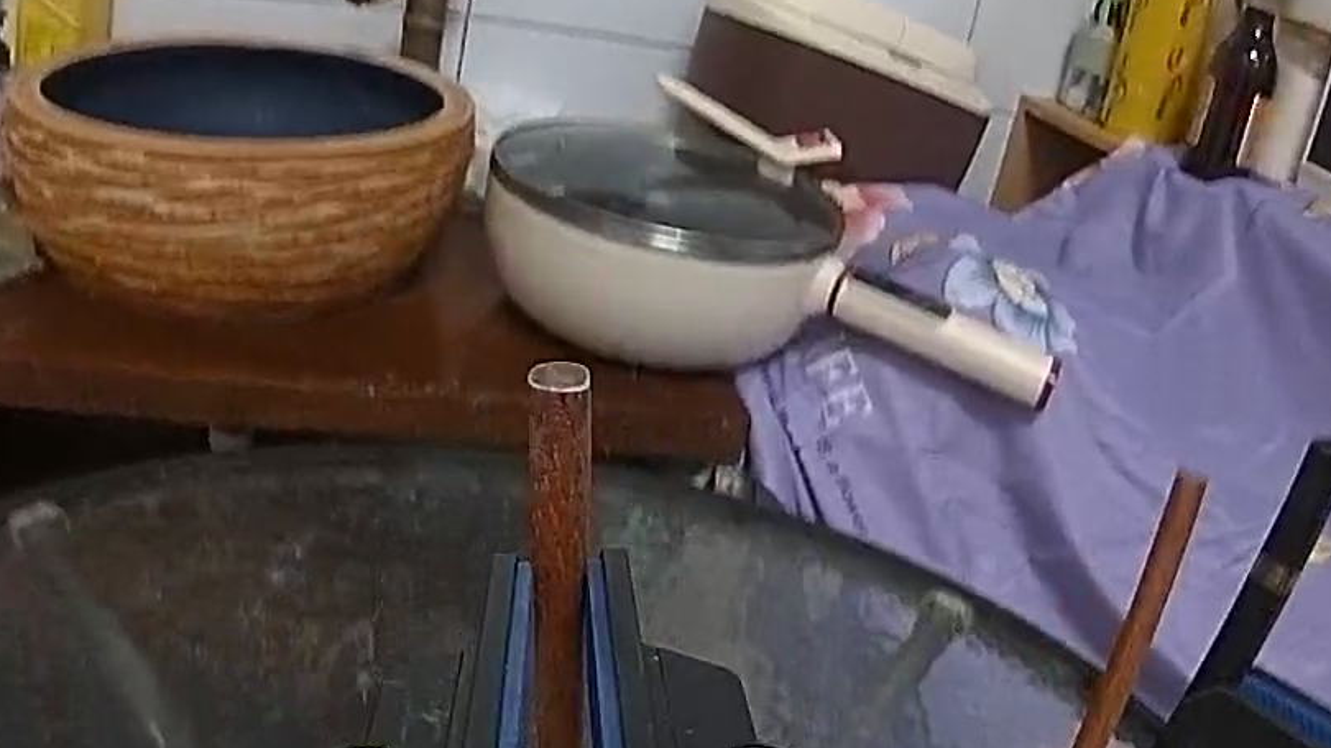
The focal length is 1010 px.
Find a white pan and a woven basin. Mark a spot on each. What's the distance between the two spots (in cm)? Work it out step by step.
White pan: pixel (653, 249), depth ≈ 67.9 cm
Woven basin: pixel (188, 175), depth ≈ 61.5 cm
Difference in the image plane ≈ 30.6 cm
Depth difference = 67.9 - 61.5 = 6.4 cm
Total distance = sqrt(difference in the image plane^2 + depth difference^2) = sqrt(30.6^2 + 6.4^2) = 31.3 cm
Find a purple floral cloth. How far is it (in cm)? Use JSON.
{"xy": [1228, 352], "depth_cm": 75.6}
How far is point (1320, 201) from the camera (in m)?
0.792
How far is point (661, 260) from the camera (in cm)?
68.1
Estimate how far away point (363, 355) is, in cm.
70.1
